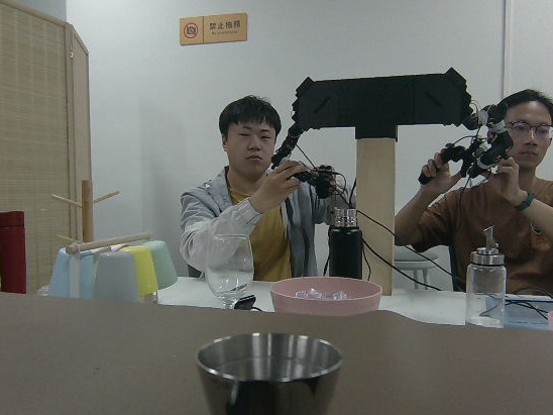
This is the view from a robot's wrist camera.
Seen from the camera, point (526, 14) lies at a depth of 88.3 inches.
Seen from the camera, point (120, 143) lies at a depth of 109.8 inches.
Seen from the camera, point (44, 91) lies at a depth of 72.3 inches.
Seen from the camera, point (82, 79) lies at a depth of 82.8 inches.
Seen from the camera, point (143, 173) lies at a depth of 108.7 inches.
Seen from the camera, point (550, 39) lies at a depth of 87.4 inches.
